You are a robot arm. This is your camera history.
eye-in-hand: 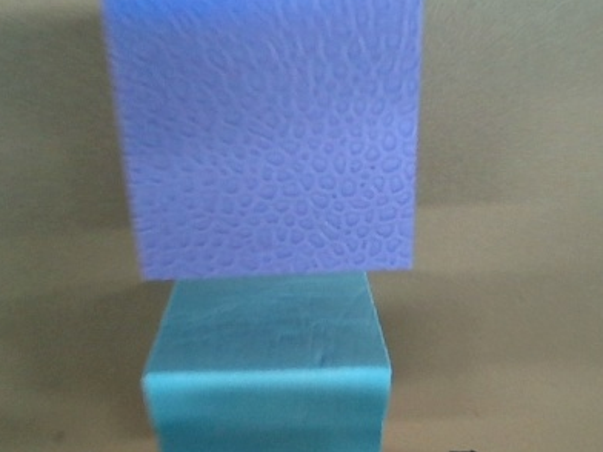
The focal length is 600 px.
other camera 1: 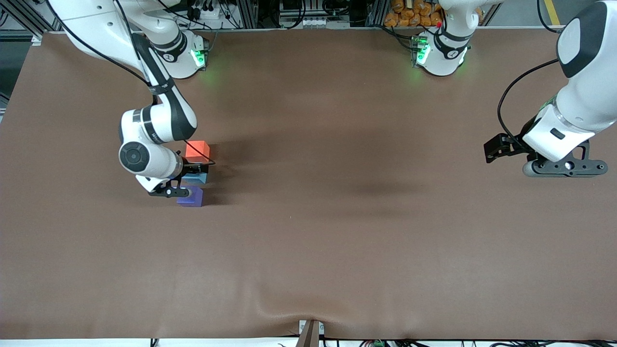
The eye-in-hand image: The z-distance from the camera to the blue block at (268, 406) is 13.0 centimeters.
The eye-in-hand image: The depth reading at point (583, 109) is 18.2 centimeters.
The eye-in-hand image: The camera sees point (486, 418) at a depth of 22.5 centimeters.
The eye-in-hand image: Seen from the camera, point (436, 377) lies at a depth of 21.8 centimeters.
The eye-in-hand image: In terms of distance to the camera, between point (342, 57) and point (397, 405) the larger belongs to point (397, 405).
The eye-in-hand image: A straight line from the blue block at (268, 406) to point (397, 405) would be 10.6 centimeters long.
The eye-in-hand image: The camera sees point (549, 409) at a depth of 22.4 centimeters.
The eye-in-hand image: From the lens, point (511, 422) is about 22.6 centimeters away.
